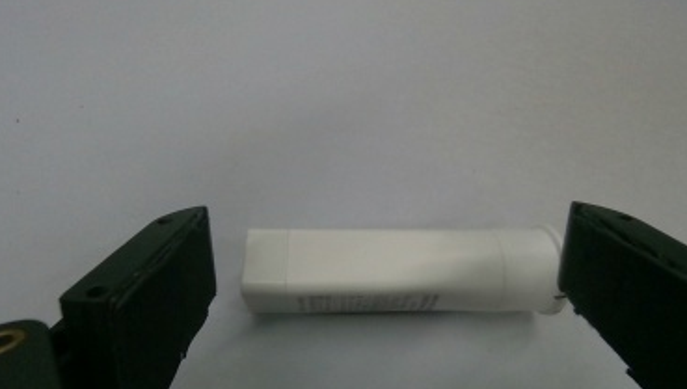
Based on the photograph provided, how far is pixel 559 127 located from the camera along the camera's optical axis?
0.18 meters

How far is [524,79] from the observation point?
19.2cm

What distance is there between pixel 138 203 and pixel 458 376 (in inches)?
4.64

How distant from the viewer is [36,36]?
182 millimetres

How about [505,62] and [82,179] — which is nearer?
[82,179]

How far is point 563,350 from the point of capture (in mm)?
123

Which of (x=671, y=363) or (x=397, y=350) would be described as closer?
(x=671, y=363)

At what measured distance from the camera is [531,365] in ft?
0.39

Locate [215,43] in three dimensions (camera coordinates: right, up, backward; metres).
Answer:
(-0.060, 0.070, -0.189)

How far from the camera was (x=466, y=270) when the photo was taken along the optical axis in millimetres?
117

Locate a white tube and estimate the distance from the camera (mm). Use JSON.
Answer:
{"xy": [397, 272], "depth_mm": 116}

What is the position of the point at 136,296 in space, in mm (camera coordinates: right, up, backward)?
(-33, -16, -64)

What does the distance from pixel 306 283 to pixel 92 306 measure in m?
0.06

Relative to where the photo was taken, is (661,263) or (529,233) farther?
(529,233)

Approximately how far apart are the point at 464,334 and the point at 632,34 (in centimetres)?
20.4

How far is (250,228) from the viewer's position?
0.14 meters

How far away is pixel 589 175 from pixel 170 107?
6.78 inches

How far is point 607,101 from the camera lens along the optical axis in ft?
0.62
